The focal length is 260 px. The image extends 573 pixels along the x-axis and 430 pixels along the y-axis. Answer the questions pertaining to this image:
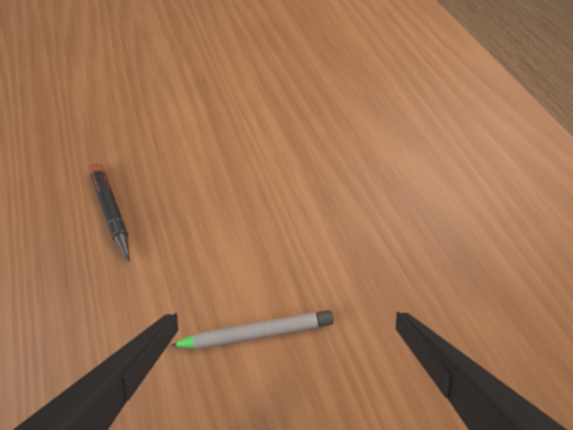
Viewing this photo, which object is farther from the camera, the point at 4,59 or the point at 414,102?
the point at 4,59

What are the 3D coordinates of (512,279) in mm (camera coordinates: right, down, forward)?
(150, 43, 170)

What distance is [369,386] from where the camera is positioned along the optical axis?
0.152 m

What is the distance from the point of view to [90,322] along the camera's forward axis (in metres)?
0.171

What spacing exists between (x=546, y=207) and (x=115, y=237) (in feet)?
1.019

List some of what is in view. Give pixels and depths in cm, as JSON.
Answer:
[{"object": "pen", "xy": [257, 330], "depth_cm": 15.7}]

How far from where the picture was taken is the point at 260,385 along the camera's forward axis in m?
0.155

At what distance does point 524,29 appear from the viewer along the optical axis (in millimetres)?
1238

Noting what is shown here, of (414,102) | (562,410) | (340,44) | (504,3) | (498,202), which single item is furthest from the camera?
(504,3)

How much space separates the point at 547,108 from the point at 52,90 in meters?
1.598

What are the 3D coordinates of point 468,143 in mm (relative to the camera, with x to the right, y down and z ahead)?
(147, -57, 206)

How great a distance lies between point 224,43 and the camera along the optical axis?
0.256m

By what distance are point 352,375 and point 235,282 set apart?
0.305 feet

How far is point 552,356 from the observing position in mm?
154

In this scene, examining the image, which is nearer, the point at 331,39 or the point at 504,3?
the point at 331,39

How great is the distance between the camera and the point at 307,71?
0.785 ft

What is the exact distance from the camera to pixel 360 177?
20.0 cm

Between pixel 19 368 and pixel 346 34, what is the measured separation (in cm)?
37.2
